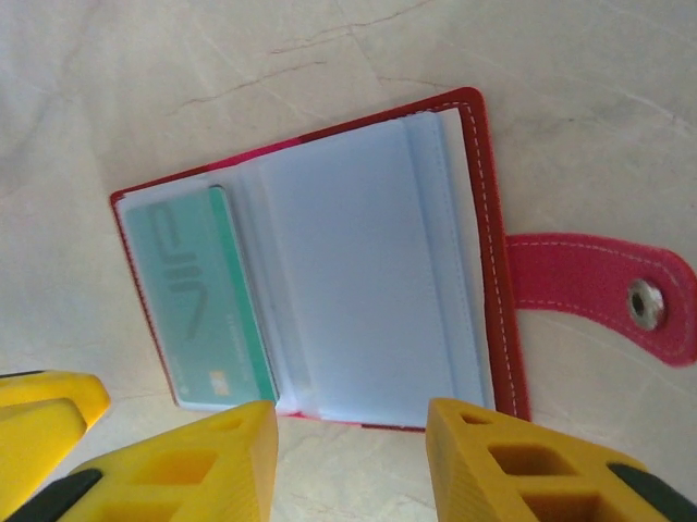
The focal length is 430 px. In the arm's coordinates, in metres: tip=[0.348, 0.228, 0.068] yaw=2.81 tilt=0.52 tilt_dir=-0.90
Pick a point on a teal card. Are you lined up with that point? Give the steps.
Teal card: at (182, 238)
Where the gripper would land: (411, 352)
Offset right in the picture: about -0.089 m
Offset up in the picture: about 0.032 m
Picture right, in the arm's axes = (cos(yaw), sin(yaw)) = (cos(2.81), sin(2.81)) = (-0.946, 0.326)
Picture up, in the arm's axes = (-sin(yaw), cos(yaw)) = (-0.326, -0.946)
Move = offset right * picture right + offset up * picture up = -0.089 * (-0.946, 0.326) + 0.032 * (-0.326, -0.946) = (0.074, -0.059) m
New position = tip + move = (0.348, 0.228) + (0.074, -0.059) = (0.422, 0.169) m
Distance to move = sqrt(0.074^2 + (-0.059)^2) = 0.095 m
Lined up (within 0.02 m)? 0.095 >= 0.02, so no
